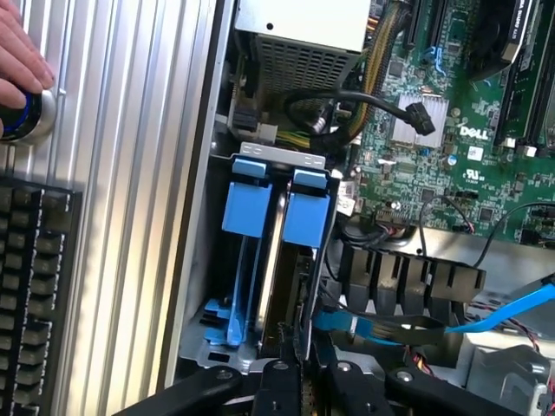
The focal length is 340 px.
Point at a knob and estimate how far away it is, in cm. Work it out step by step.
Position in the image: (28, 125)
Edges: (28, 93), (28, 144)
Size in the image = 144 - 93 = 51 px
Real size ≈ 4.9 cm
Depth = focal length * real size / size in the image = 340 * 4.9 / 51 = 32.7 cm
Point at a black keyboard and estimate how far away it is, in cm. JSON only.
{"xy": [39, 214], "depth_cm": 30.6}
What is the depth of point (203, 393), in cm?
8.5
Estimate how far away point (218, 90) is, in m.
0.16
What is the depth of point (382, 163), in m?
0.31
